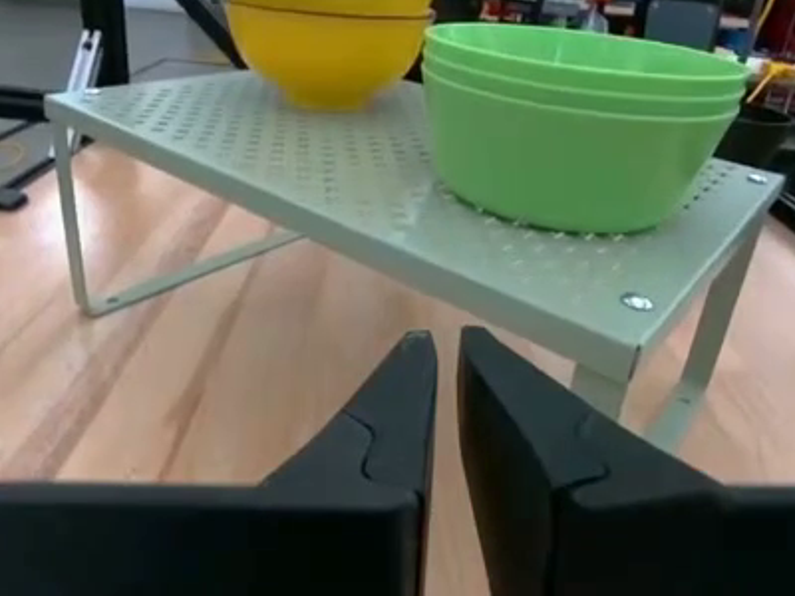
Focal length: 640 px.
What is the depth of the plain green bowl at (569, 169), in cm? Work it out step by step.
Real size ≈ 9.4 cm
Edges: (433, 143), (695, 176)
Size in pixels = √((695 - 433)² + (176 - 143)²) = 264 px
Distance from the camera = focal length · real size / size in pixels = 640 · 9.4 / 264 = 22.8 cm
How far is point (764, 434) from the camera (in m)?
0.348
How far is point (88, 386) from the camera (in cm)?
33.6
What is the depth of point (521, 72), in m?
0.202
